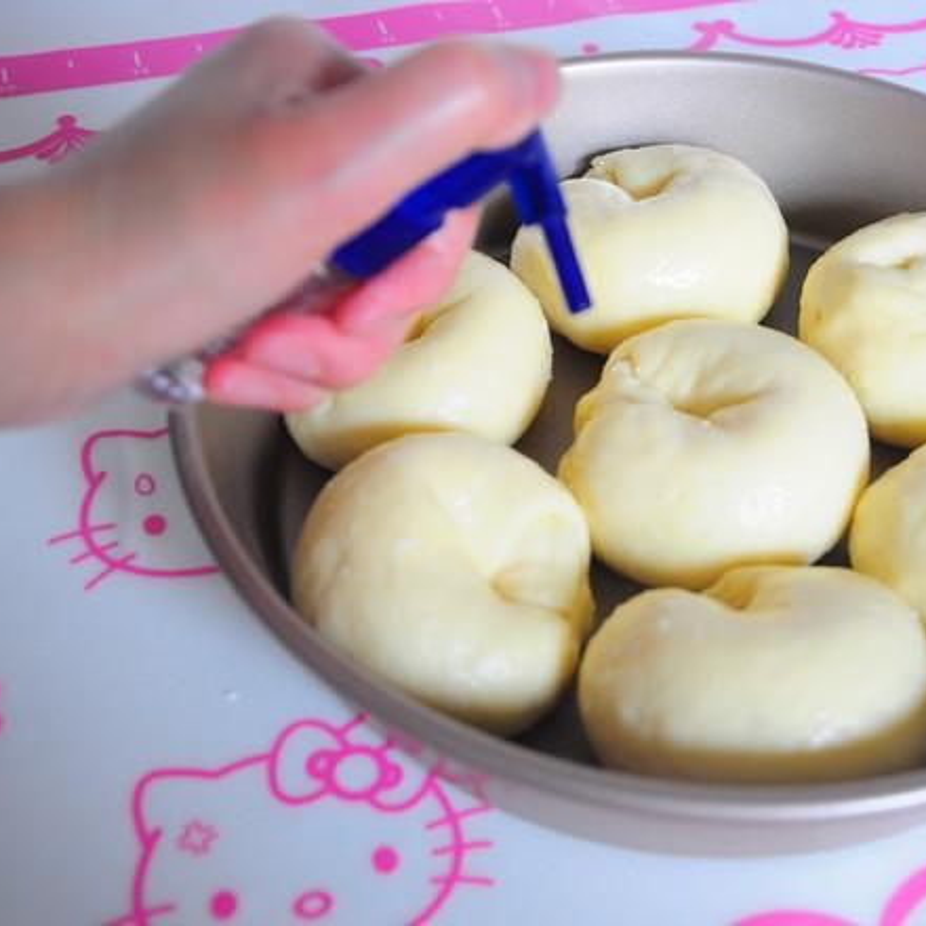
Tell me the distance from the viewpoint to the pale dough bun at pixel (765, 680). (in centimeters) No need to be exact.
35 centimeters.

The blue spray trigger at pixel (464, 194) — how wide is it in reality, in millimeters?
45 millimeters.

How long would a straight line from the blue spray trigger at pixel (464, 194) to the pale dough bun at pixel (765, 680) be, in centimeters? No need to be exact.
11 centimeters.

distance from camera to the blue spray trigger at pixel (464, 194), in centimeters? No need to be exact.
34 centimeters.

